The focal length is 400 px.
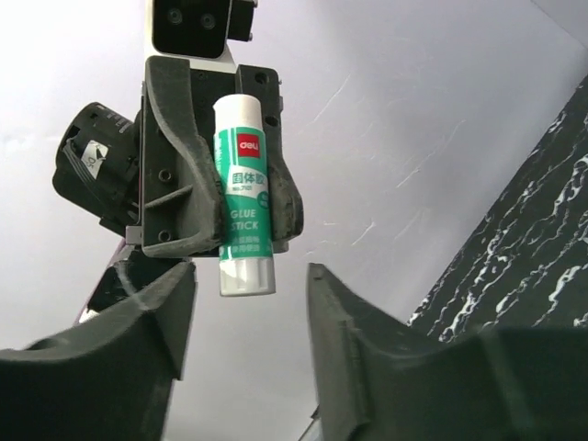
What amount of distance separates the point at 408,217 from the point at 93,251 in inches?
21.72

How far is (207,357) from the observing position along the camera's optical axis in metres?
0.721

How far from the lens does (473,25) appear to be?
2.216 feet

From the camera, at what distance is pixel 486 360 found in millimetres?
35

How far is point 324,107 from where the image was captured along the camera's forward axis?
26.10 inches

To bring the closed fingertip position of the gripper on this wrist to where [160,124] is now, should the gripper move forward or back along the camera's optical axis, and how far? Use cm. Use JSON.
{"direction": "forward", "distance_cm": 2.7}

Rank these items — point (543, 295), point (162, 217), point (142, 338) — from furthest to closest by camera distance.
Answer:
1. point (543, 295)
2. point (162, 217)
3. point (142, 338)

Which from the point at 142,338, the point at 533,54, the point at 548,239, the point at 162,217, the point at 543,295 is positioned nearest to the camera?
the point at 142,338

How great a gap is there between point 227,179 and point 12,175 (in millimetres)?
637

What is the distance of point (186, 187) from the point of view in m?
0.159

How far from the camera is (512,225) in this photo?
0.628 meters

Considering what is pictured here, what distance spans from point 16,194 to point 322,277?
26.59 inches

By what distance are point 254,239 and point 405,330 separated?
66mm

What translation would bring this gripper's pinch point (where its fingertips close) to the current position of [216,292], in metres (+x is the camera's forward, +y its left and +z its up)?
(0.549, 0.121, -0.109)

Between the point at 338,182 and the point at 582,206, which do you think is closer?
the point at 582,206

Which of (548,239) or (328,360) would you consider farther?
(548,239)

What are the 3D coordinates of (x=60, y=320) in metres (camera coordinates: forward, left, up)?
(0.667, 0.410, -0.175)

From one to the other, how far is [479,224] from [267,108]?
0.596m

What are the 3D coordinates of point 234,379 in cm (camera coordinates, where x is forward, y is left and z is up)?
(74.0, 11.2, -30.0)

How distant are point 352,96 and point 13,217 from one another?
1.941 ft

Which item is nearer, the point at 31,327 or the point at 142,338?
the point at 142,338

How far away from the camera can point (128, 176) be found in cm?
26.2

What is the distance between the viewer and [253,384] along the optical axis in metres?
0.749

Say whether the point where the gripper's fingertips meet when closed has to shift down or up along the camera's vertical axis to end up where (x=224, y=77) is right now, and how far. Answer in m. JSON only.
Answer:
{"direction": "up", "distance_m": 0.097}

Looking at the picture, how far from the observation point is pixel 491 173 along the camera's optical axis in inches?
28.55

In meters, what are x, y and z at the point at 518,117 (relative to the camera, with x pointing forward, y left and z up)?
(0.720, -0.392, 0.181)

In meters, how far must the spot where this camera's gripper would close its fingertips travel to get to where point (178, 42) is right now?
0.148
